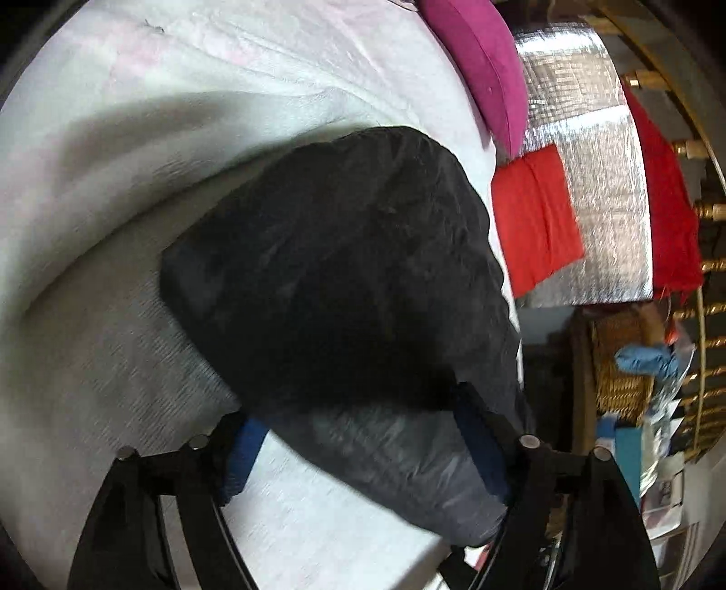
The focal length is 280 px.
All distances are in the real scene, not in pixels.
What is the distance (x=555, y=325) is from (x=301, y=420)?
1.187 meters

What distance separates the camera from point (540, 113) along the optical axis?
1.807 feet

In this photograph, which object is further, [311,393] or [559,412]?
[559,412]

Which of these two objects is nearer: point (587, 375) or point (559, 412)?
point (587, 375)

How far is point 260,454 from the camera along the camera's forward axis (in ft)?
0.361

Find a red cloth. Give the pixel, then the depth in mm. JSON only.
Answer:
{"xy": [536, 218], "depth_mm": 644}

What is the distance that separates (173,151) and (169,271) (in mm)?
56

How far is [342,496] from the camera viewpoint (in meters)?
0.144

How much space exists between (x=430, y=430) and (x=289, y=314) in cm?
8.0

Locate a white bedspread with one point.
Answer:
(136,150)

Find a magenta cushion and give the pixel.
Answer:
[486,68]

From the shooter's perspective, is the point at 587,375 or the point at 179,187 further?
the point at 587,375

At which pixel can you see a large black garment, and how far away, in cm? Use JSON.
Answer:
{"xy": [344, 281], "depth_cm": 10.7}

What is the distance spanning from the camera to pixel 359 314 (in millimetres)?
109

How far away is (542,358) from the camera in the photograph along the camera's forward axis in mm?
1023

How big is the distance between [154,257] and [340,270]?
0.075 meters

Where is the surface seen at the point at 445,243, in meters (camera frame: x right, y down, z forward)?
(0.045, -0.037, 0.141)

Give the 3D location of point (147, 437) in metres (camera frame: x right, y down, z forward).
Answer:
(-0.079, 0.047, 0.072)

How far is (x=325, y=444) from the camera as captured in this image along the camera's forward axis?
0.332 feet

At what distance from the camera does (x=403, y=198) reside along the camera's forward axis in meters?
0.131

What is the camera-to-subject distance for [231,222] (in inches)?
3.57

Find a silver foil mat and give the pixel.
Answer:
(603,182)

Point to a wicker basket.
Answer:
(621, 392)
